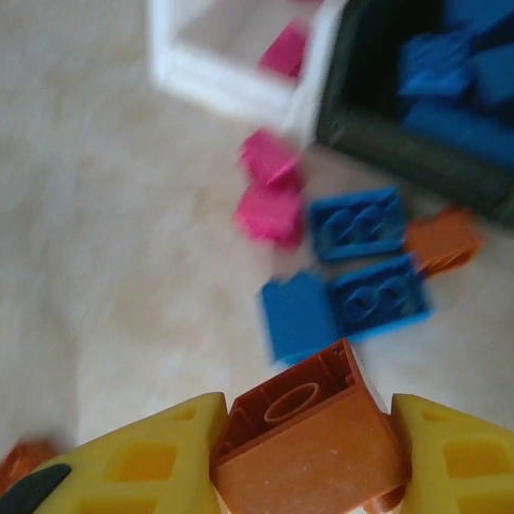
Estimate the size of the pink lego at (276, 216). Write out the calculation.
Real span ≈ 3.7 cm
Opposite edges: (237, 209), (303, 222)
Span in pixels = sqrt((303 - 237)^2 + (222 - 209)^2) = 67 px
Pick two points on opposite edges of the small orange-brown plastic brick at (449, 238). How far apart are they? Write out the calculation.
Real span ≈ 3.3 cm
Opposite edges: (412, 252), (476, 229)
Span in pixels = sqrt((476 - 412)^2 + (252 - 229)^2) = 68 px
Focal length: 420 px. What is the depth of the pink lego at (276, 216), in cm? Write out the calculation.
Depth = focal length * real span / span in pixels = 420 * 3.7 / 67 = 23.2 cm
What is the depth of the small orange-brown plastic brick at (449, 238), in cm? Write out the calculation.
Depth = focal length * real span / span in pixels = 420 * 3.3 / 68 = 20.4 cm
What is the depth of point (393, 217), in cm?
22.1
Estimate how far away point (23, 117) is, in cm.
32.5
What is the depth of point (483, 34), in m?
0.237
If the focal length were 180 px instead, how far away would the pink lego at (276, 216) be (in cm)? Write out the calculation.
Depth = focal length * real span / span in pixels = 180 * 3.7 / 67 = 9.9 cm
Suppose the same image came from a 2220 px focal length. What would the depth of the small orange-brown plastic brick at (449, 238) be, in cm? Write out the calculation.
Depth = focal length * real span / span in pixels = 2220 * 3.3 / 68 = 107.7 cm
